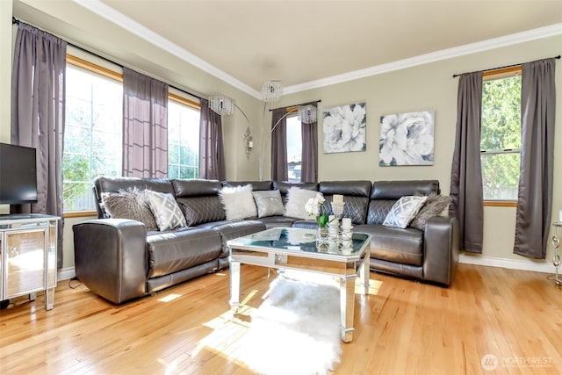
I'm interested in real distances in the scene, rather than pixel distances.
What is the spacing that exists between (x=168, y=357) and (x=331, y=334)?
0.88 metres

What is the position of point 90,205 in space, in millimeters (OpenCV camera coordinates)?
(-1989, 192, 2750)

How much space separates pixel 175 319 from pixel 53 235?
1.08 metres

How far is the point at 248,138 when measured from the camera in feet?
14.9

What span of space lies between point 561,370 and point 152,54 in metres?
4.00

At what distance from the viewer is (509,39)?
2943mm

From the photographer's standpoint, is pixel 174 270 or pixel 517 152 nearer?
pixel 174 270

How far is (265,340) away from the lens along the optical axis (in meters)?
1.47

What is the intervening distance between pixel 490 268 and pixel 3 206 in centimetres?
457

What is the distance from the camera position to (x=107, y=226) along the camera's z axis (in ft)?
6.29

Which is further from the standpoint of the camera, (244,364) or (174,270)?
(174,270)

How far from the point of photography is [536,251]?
2.78m

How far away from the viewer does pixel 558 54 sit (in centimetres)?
277

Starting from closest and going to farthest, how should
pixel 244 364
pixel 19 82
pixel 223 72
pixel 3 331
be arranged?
pixel 244 364 → pixel 3 331 → pixel 19 82 → pixel 223 72

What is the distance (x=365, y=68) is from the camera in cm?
373

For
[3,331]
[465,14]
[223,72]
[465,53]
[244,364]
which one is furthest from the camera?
[223,72]

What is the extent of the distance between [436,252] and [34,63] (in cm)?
380

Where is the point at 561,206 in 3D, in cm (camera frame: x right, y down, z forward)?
(290, 20, 273)

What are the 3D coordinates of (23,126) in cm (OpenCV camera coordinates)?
(-208, -49, 213)

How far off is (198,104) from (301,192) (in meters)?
2.03

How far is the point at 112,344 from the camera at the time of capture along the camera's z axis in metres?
1.42

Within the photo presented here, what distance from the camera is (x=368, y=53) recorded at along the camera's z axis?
3309 mm

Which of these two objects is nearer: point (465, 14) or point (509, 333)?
point (509, 333)
